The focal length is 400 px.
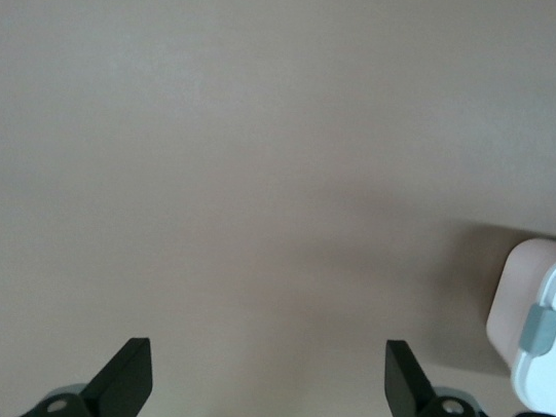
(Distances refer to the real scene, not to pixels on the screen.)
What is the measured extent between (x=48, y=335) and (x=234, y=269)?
1.091 feet

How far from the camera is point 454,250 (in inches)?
24.55

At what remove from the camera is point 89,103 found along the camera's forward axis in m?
0.59

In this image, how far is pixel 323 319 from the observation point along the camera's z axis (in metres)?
0.65

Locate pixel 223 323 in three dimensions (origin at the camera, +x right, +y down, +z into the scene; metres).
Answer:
(-0.089, 0.189, 0.657)

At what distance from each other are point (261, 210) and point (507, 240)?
39.4 cm

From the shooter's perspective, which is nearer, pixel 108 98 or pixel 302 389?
pixel 108 98

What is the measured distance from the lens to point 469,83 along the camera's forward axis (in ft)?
1.88

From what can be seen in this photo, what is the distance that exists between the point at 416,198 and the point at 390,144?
0.312 feet

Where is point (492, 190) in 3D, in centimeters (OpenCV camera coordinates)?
(33.4, -2.8, 60.3)

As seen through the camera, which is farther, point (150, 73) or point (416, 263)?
point (416, 263)

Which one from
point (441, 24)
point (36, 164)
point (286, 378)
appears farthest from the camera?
point (286, 378)

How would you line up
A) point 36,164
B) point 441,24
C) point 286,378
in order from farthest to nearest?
point 286,378, point 36,164, point 441,24

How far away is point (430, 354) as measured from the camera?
661 mm

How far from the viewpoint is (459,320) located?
2.124ft

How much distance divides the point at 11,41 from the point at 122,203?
10.76 inches

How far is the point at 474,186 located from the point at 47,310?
0.71 m

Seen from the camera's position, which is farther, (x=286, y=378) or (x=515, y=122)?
(x=286, y=378)

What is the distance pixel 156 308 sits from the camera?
655mm

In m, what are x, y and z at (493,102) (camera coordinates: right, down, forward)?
(0.321, -0.158, 0.578)

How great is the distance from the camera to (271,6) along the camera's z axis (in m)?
0.56

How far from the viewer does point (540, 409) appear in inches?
20.00

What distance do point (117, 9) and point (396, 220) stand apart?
51.0 cm
